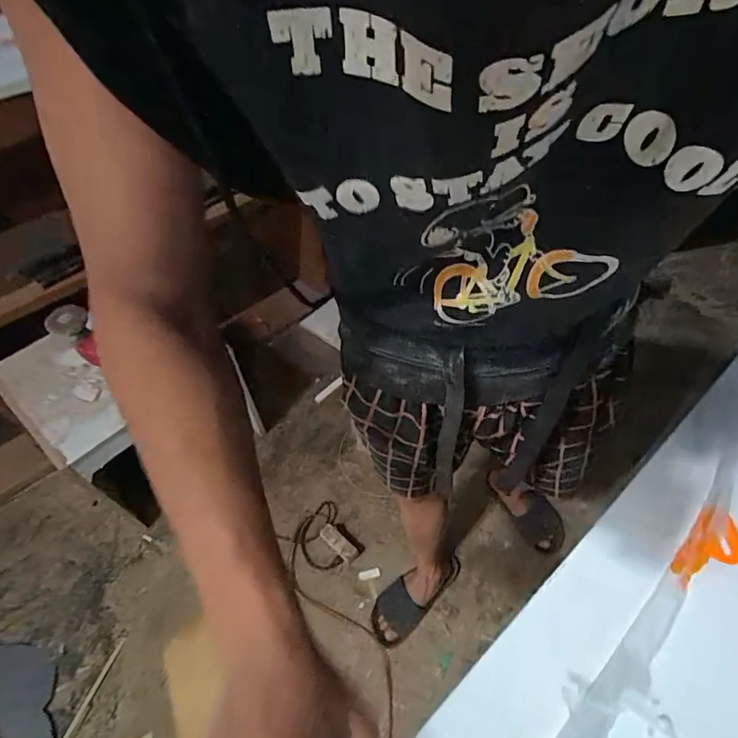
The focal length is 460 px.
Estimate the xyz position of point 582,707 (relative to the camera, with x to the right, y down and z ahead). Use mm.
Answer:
(130, 206, 247)

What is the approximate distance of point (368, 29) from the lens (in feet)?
0.616

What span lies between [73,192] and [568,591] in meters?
0.393

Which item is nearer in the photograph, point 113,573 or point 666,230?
point 666,230

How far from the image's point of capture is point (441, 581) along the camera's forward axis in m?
1.073

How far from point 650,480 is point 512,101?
0.988 ft

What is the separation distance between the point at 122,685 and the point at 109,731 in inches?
3.67

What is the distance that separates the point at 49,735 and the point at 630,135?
149.1cm

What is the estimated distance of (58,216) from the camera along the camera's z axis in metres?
1.544

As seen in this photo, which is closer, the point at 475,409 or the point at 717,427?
the point at 717,427

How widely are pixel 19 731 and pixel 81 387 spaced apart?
799mm

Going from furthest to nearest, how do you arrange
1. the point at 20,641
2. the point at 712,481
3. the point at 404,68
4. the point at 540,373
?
the point at 20,641, the point at 540,373, the point at 712,481, the point at 404,68

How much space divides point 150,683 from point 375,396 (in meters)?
1.022

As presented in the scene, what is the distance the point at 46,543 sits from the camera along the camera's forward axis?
1338 mm

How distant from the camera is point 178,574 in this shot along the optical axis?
123.0 cm

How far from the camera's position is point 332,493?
1304 mm

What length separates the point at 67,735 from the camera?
3.183 feet

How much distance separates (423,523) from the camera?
89.1 centimetres

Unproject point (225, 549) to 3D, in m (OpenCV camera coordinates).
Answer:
(-0.086, 0.111, 0.270)

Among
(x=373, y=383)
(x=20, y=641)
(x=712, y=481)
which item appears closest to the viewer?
(x=712, y=481)

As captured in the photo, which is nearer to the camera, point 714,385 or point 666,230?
point 666,230

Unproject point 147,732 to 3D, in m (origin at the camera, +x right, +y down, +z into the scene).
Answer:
(-0.489, 0.813, 0.944)

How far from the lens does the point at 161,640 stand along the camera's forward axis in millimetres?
1121
